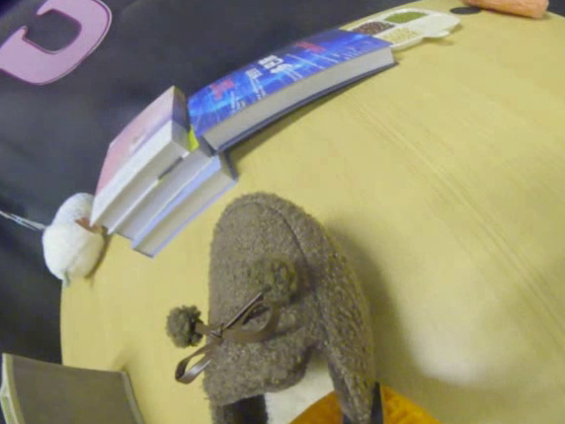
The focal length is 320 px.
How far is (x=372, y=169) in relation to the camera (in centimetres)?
29.8

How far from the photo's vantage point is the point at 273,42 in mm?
699

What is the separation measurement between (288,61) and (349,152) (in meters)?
0.24

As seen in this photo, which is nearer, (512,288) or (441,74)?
(512,288)

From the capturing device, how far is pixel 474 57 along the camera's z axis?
1.069 ft

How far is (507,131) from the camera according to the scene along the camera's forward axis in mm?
238

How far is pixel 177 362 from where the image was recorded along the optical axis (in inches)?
12.53

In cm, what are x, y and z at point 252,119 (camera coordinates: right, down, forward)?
(-4.5, -13.8, 40.8)

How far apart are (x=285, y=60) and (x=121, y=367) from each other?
22.46 inches

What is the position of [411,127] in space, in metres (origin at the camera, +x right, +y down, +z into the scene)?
(0.123, -0.103, 0.303)

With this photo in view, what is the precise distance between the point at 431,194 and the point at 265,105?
255mm

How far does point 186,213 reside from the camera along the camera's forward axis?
0.43 metres

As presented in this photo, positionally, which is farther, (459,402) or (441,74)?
(441,74)

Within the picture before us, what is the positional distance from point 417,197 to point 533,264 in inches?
4.52

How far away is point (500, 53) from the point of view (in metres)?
0.31

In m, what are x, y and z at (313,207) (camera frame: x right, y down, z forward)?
(0.030, -0.006, 0.313)

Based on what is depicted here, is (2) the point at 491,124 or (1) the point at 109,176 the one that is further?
(1) the point at 109,176

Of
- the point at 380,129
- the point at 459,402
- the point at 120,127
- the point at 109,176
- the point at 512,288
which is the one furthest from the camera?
the point at 120,127

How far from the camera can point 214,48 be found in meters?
0.68

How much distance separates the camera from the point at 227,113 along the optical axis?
40.2 centimetres

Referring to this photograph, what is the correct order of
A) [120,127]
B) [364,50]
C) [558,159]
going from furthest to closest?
[120,127], [364,50], [558,159]

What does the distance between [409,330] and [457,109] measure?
0.836 ft

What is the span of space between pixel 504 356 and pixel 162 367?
35.9 cm
